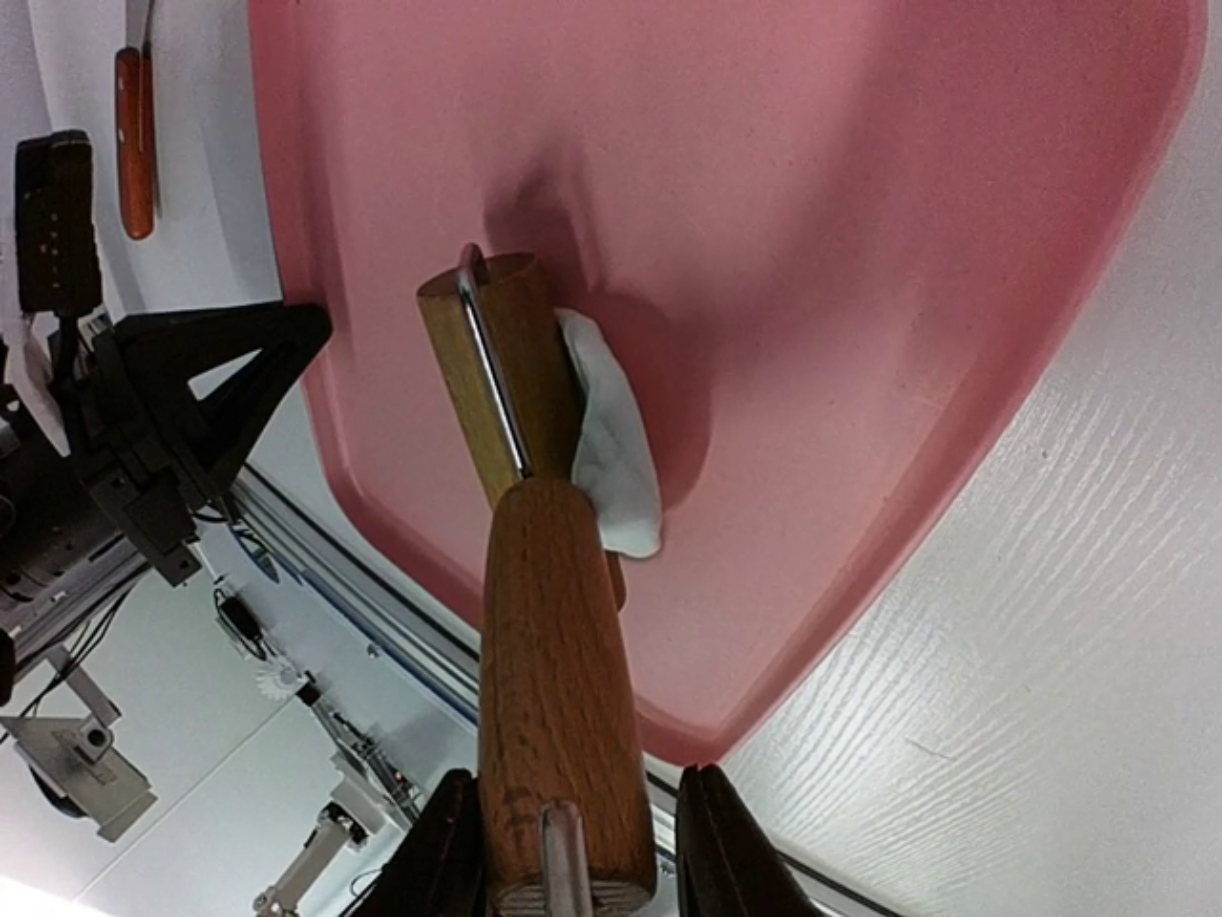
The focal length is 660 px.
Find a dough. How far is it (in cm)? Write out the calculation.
Pixel: (615, 449)
Endpoints: (582, 313), (630, 557)
Span in pixels = √((630 − 582)² + (557 − 313)²) = 249 px
Real span ≈ 5.8 cm
Distance = focal length × real span / span in pixels = 660 × 5.8 / 249 = 15.4 cm
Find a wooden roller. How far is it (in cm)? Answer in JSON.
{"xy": [539, 363], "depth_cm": 14.0}
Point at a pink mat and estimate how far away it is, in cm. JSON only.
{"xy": [860, 287], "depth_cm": 11.0}
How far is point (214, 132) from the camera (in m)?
0.210
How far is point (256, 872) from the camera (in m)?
1.533
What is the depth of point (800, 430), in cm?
13.6
